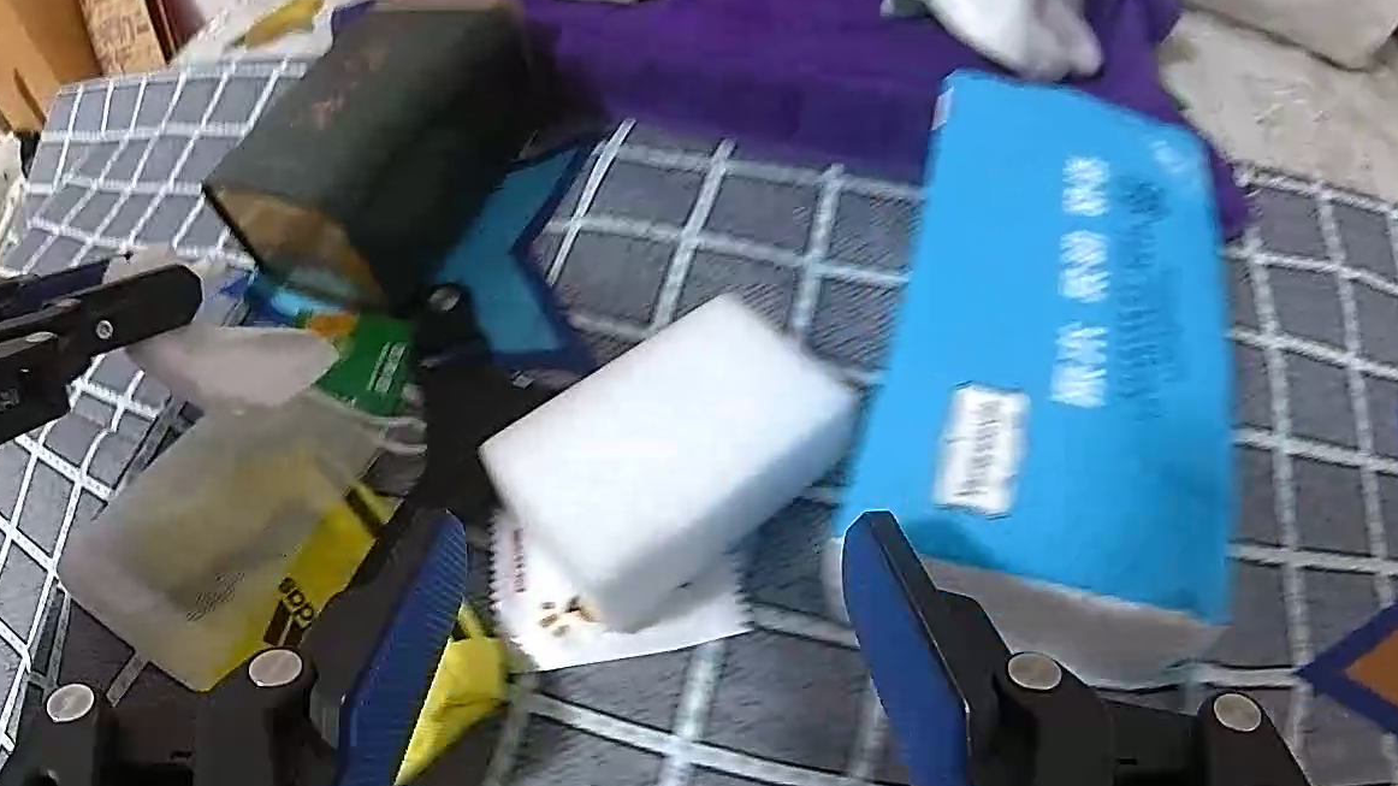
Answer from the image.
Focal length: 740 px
Q1. will need to grip the white foam block, how wide is it
Reply in plain English.
A1. That'd be about 5 cm.

Q2. Which is closest to the camera between the blue tissue pack and the white foam block? Reply in plain English.
A2. The blue tissue pack is in front.

